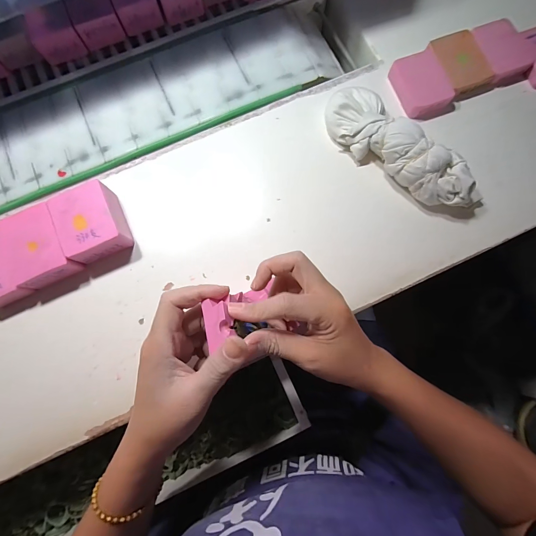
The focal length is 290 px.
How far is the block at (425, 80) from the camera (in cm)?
34.0
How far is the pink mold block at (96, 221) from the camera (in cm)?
29.8
